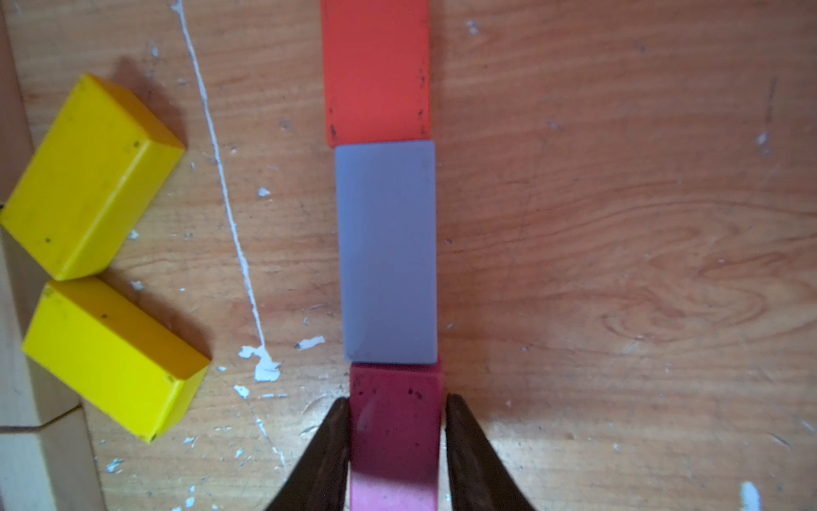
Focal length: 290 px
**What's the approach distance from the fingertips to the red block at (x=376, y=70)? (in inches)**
The forward offset of the red block at (x=376, y=70) from the gripper's fingertips along the gripper's axis is 1.2 in.

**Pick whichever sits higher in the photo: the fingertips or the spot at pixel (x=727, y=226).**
The spot at pixel (x=727, y=226) is higher in the photo.

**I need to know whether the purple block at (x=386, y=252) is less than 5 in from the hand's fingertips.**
Yes.

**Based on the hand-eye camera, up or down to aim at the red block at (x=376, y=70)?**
Going by the hand-eye camera, the hand must shift toward the red block at (x=376, y=70) up.

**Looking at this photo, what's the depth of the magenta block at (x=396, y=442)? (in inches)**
Looking through the camera, the magenta block at (x=396, y=442) is about 3.3 in away.

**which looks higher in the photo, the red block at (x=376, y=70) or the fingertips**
In the photo, the red block at (x=376, y=70) appears higher than the fingertips.

